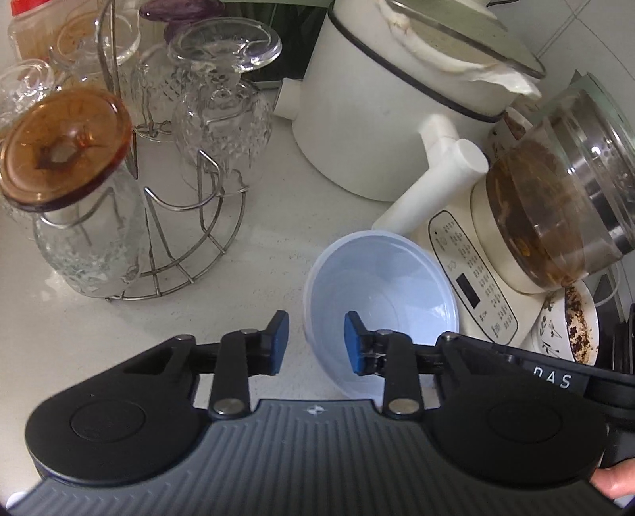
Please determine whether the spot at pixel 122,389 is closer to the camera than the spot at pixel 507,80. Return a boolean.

True

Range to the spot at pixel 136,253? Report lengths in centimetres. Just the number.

13.8

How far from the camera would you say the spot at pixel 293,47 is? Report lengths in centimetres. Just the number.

25.7

